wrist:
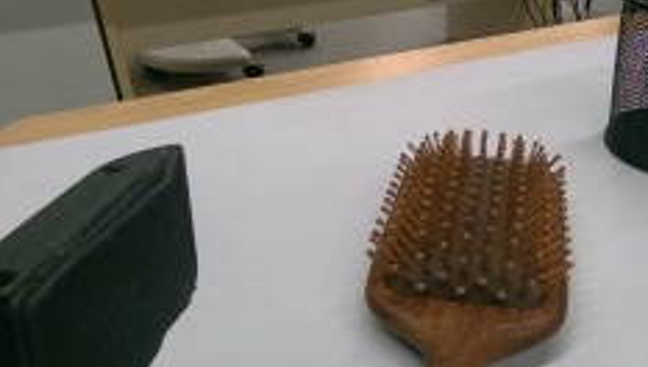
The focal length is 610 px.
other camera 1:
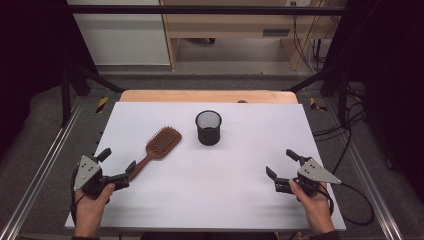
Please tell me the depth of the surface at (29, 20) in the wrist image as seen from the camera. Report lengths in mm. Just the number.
1299

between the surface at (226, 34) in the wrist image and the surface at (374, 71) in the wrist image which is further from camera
surface at (226, 34) in the wrist image

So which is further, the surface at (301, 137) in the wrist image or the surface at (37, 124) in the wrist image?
surface at (37, 124) in the wrist image

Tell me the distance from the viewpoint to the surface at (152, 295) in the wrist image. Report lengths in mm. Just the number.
84

